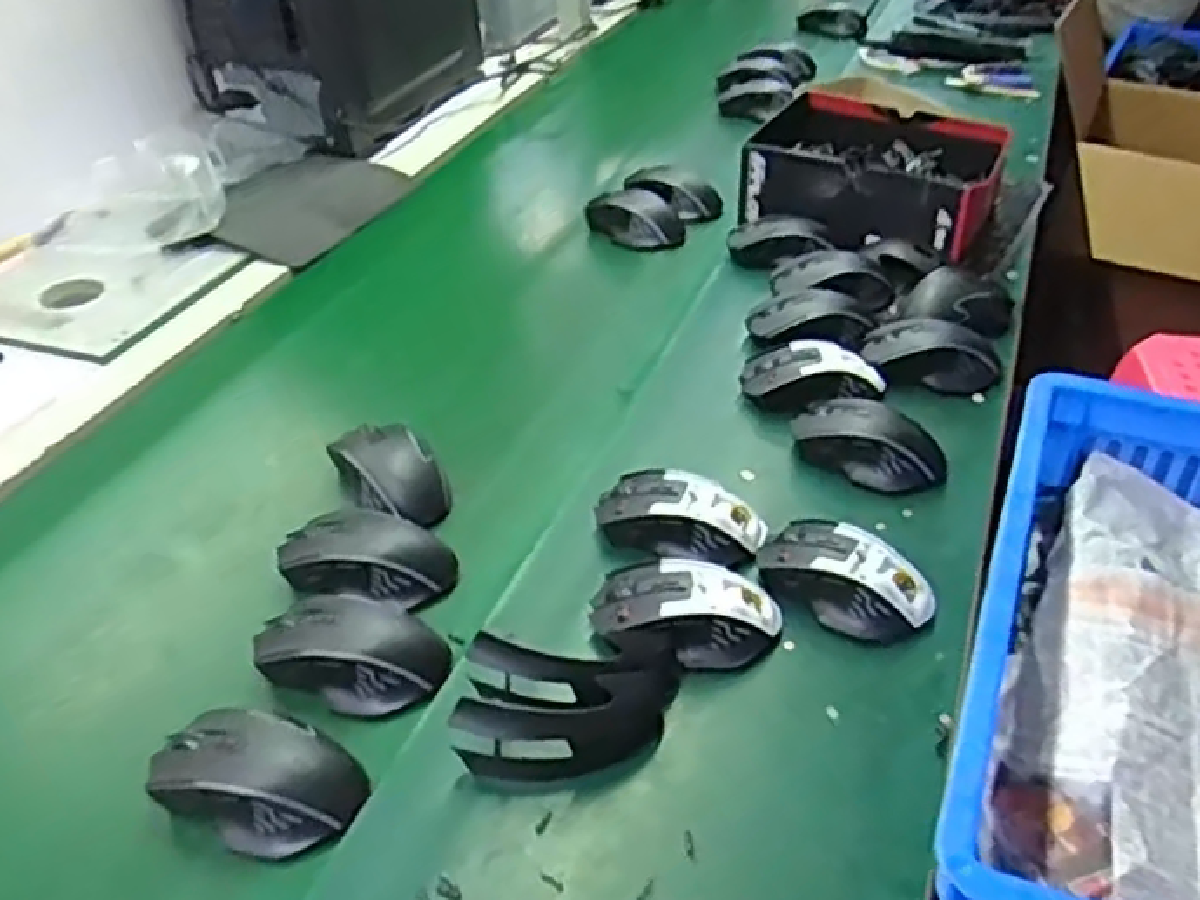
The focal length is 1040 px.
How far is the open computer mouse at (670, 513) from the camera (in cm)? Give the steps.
Endpoints: (594, 507), (768, 535)
Actual size ≈ 12.2 cm
Size in pixels = √((768 - 594)² + (535 - 507)²) = 176 px
Distance = focal length · actual size / size in pixels = 1040 · 12.2 / 176 = 72.1 cm
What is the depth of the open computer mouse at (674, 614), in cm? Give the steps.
Endpoints: (595, 594), (780, 640)
Actual size ≈ 12.0 cm
Size in pixels = √((780 - 595)² + (640 - 594)²) = 191 px
Distance = focal length · actual size / size in pixels = 1040 · 12.0 / 191 = 65.3 cm
